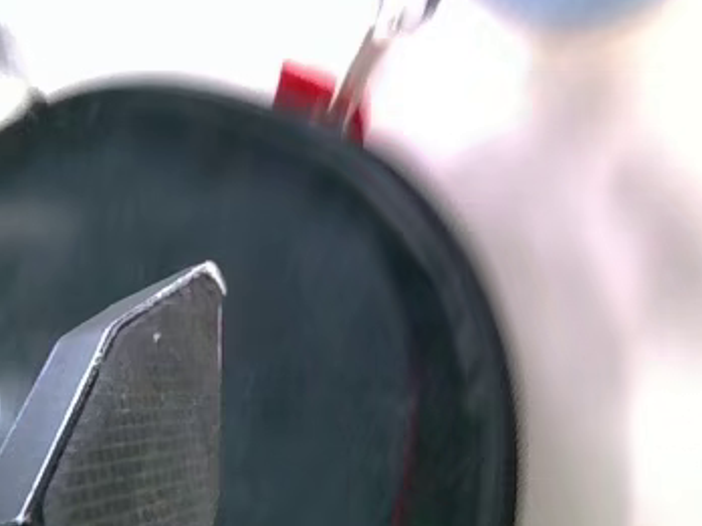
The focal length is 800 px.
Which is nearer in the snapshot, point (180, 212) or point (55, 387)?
point (55, 387)

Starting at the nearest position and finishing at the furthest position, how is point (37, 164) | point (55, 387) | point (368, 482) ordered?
point (55, 387) < point (368, 482) < point (37, 164)

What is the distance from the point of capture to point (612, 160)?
160 millimetres

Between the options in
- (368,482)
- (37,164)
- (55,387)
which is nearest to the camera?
(55,387)

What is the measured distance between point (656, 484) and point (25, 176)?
0.546 ft

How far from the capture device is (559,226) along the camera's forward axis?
0.157m

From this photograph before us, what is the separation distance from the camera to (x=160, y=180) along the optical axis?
7.02 inches

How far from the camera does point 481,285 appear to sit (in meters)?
0.158

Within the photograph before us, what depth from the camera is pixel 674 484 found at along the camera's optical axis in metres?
0.136

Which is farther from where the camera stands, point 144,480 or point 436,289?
point 436,289

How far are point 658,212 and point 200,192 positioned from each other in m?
0.095

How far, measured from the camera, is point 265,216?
0.540 feet

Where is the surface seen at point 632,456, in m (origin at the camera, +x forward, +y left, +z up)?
(0.139, -0.049, -0.034)

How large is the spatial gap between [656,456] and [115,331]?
0.324ft

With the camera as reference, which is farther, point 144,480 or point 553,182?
point 553,182

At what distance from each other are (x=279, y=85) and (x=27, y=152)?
72 mm

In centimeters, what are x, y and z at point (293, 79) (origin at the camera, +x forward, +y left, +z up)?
(17.5, 1.3, 4.1)

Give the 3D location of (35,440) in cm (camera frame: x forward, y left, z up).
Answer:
(7.1, 2.7, -1.5)

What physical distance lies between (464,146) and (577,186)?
0.025 m

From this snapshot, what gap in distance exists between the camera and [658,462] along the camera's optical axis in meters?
0.138

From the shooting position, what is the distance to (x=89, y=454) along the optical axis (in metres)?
0.074

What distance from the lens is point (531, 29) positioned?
0.165 metres

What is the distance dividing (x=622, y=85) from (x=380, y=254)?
6.5 centimetres
